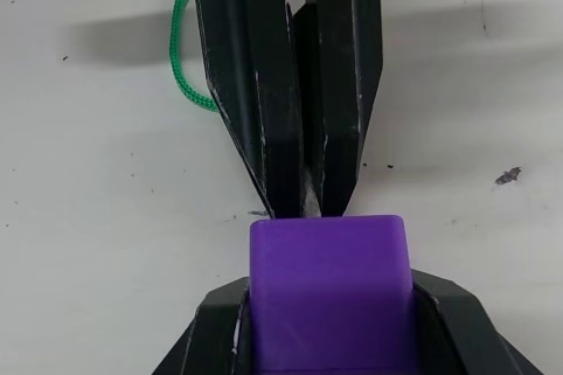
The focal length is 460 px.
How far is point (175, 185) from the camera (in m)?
0.112
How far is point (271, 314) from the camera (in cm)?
7.9
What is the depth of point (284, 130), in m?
0.086
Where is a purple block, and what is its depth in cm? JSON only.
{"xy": [329, 310], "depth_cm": 7.8}
